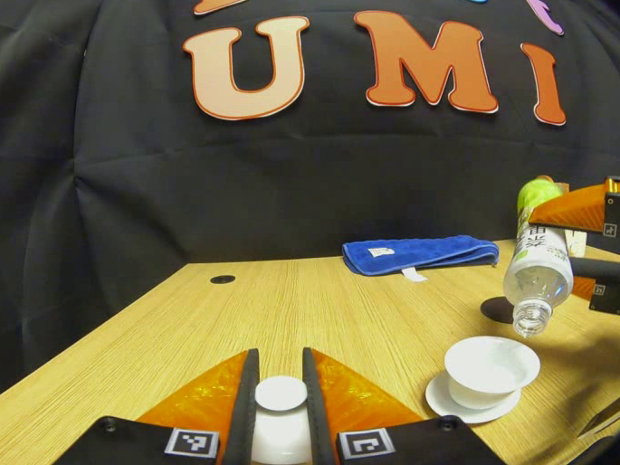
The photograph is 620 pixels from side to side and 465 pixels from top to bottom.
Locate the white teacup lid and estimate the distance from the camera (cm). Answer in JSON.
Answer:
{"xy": [281, 396], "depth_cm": 9.8}

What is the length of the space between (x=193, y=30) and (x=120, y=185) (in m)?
0.510

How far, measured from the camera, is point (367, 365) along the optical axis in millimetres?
297

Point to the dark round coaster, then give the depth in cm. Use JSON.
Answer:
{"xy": [496, 310], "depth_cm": 37.8}

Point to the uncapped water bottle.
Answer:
[538, 271]

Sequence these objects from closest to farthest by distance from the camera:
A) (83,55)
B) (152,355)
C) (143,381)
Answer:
1. (143,381)
2. (152,355)
3. (83,55)

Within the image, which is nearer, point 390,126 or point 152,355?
point 152,355

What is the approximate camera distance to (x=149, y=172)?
0.624 m

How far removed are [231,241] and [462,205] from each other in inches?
24.55

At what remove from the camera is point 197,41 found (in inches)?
21.32

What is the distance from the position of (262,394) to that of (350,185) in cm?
63.6

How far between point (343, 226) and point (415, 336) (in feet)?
1.368

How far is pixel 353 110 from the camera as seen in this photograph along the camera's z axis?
627mm

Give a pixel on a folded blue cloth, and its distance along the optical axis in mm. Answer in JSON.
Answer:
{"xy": [419, 255], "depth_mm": 632}

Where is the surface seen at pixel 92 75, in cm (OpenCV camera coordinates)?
(-54.4, -47.0, 48.1)

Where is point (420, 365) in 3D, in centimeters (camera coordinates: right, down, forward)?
(13.1, 17.1, 28.5)

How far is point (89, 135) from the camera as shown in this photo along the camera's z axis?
1.735 ft

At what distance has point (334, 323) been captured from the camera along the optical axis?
1.363 feet

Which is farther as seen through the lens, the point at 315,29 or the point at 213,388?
the point at 315,29

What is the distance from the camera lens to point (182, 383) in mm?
252

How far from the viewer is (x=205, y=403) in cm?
8.5

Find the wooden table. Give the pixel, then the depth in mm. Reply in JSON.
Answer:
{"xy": [277, 308], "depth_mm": 478}
